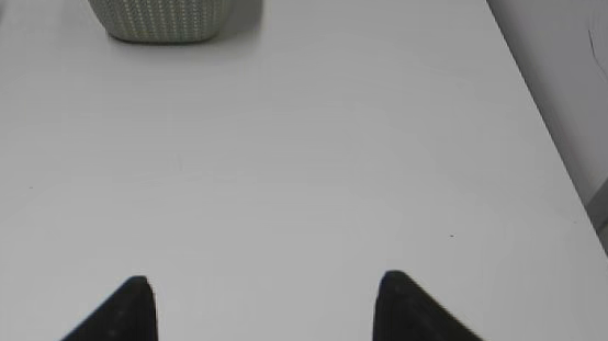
Determine the left-right offset of the pale green plastic oval basket located at (157, 10) from the fingertips. Measure in inches. Return JSON. Count right as positive.
Answer:
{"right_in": -3.7}
Would a 10 in advance of the TCP along its approach vector fall short of the pale green plastic oval basket located at (157, 10)? Return JSON.
Answer:
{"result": true}
vertical offset, wrist-cam image, gripper line to the pale green plastic oval basket located at (157, 10)
Measure in inches. Return JSON. Count up as positive.
Answer:
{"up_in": 1.1}
